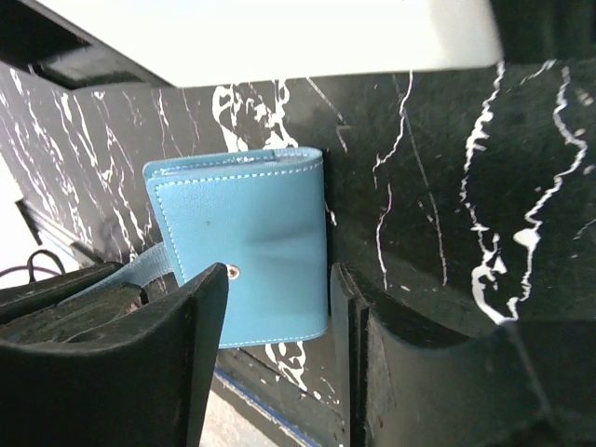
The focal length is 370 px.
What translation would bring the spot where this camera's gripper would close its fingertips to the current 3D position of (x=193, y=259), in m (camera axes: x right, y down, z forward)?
(-0.040, -0.002, 0.017)

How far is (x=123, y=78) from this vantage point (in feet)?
0.569

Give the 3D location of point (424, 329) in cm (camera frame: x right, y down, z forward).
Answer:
(2.6, 2.1, 7.6)

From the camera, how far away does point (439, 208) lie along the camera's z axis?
0.448 feet

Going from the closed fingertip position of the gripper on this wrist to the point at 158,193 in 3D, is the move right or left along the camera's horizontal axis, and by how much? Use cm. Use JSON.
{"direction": "left", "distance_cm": 4.9}

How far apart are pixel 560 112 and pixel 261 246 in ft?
0.386

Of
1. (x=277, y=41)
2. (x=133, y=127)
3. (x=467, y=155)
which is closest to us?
(x=277, y=41)

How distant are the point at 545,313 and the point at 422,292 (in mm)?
46

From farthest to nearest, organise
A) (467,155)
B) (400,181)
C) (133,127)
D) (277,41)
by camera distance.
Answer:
(133,127) > (400,181) > (467,155) > (277,41)

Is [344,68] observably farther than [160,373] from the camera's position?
Yes

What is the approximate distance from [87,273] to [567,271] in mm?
190

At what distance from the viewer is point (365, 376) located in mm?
83

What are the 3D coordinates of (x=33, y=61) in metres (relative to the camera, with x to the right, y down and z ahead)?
(-0.144, -0.090, 0.197)

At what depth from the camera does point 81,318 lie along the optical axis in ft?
0.519

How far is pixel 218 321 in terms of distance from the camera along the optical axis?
0.411 ft

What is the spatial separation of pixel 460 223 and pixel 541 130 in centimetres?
4.1

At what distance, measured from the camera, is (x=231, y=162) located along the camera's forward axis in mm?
156

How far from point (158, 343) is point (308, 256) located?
107 millimetres

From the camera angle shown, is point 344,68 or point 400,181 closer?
point 344,68

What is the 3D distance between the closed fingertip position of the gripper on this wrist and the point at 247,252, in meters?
0.024

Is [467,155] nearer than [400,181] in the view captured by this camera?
Yes

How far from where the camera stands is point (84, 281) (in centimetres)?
16.3

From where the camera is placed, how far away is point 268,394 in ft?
1.074

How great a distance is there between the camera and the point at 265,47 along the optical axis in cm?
10.4

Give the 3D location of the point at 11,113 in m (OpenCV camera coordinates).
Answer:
(-0.345, -0.137, 0.435)

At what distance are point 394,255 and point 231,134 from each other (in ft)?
0.342

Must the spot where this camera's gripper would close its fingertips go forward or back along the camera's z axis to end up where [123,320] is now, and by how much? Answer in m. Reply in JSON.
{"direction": "back", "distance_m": 0.065}
